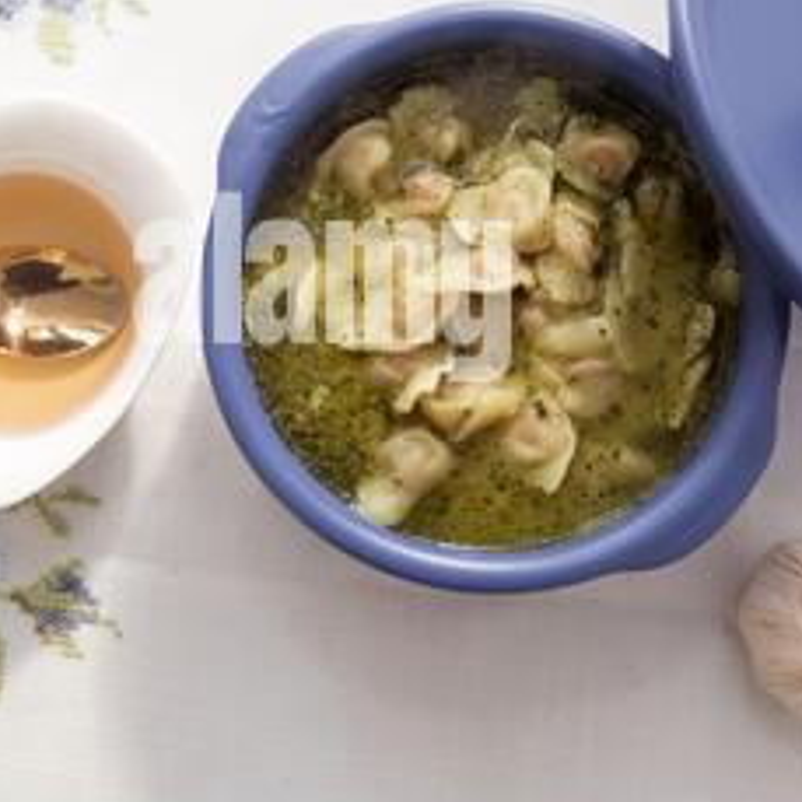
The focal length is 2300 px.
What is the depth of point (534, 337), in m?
0.620
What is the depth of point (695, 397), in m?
0.619
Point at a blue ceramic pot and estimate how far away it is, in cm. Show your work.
Location: (281, 467)
Edge pixels: (288, 61), (667, 558)
Size in pixels = √((667 - 288)² + (558 - 61)²) = 625 px
Real size ≈ 16.2 cm
Depth = focal length · real size / size in pixels = 2300 · 16.2 / 625 = 59.6 cm
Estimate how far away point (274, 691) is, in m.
0.646
